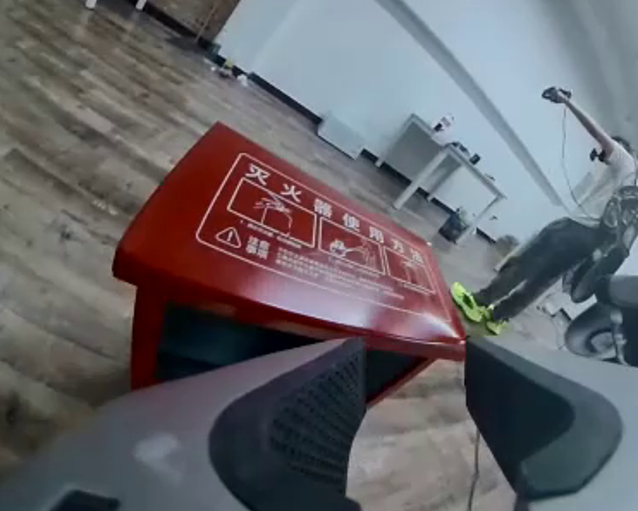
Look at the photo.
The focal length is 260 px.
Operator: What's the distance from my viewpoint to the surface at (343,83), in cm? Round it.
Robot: Approximately 226 cm.
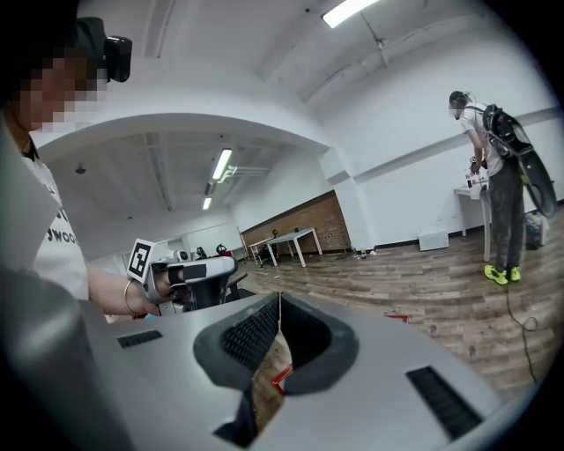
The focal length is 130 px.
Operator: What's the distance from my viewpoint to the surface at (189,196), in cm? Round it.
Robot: Approximately 469 cm.
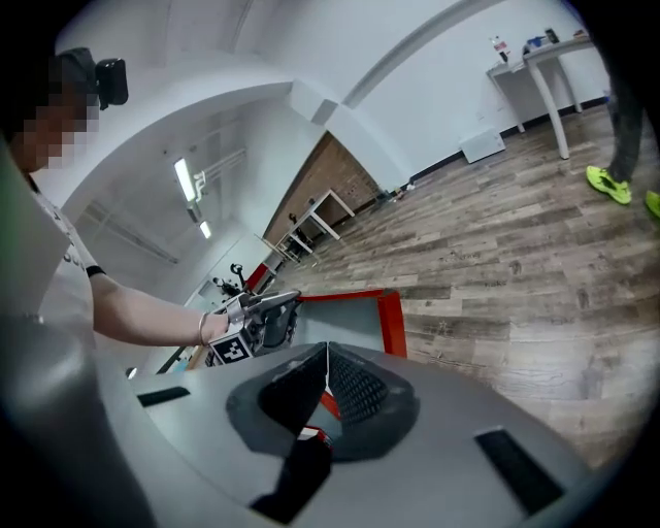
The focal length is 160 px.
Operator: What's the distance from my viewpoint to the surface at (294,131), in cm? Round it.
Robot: Approximately 204 cm.
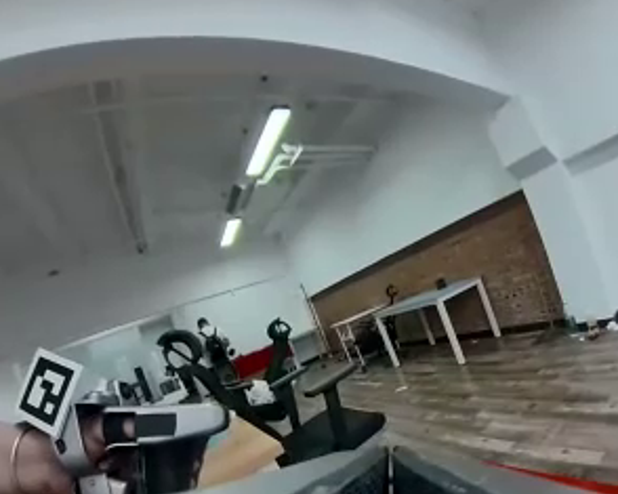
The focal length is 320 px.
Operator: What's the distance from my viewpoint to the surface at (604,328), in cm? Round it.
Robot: Approximately 181 cm.
